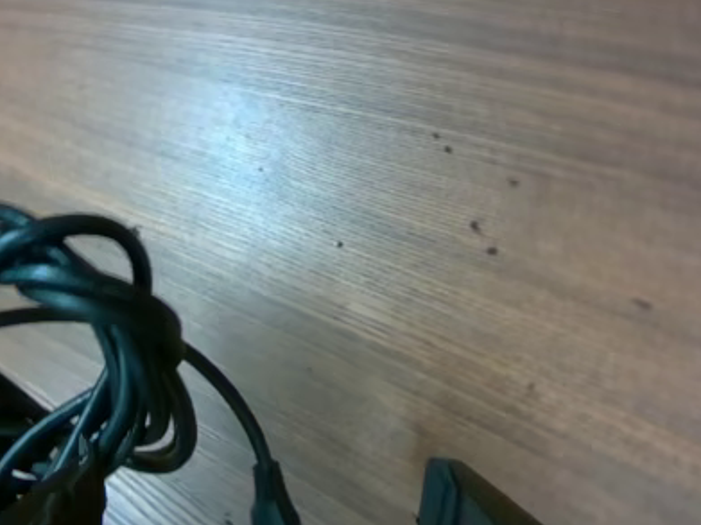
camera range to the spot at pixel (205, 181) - 33.4 centimetres.
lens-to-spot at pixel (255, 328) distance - 31.1 centimetres.
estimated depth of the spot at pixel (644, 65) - 27.4 centimetres.
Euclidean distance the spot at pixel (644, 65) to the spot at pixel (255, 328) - 22.0 centimetres.
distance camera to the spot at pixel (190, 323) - 32.3 centimetres.
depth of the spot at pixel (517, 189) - 28.2 centimetres.
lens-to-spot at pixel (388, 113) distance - 30.6 centimetres.
